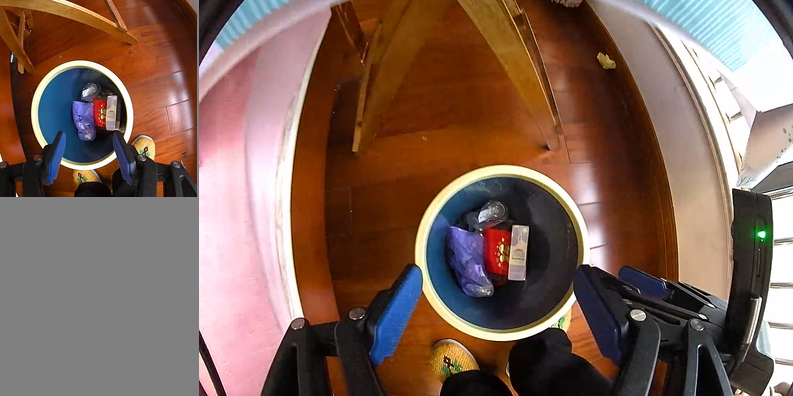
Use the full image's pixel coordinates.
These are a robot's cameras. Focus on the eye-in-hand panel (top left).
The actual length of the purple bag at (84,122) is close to 13.5 centimeters.
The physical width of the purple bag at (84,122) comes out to 6.7 centimeters.
